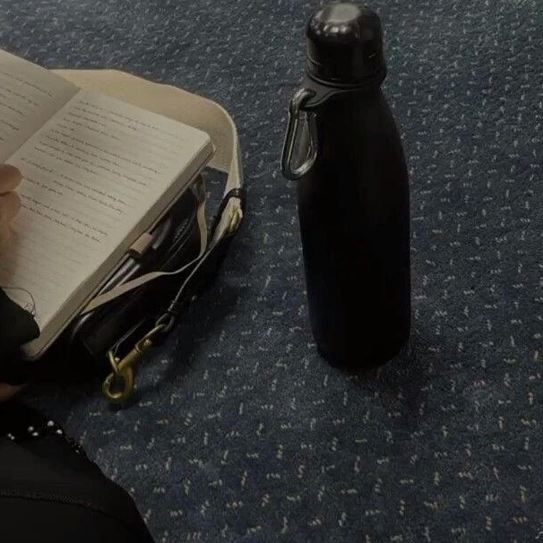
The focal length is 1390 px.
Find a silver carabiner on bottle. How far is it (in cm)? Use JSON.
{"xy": [294, 134], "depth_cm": 91.7}
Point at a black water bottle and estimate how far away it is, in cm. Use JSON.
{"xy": [351, 192], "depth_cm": 91.4}
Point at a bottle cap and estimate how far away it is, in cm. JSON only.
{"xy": [346, 45], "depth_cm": 85.9}
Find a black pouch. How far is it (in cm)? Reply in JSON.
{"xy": [151, 297], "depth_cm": 107.8}
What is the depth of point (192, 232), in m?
1.111
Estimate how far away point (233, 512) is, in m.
0.979
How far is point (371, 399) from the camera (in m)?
1.032
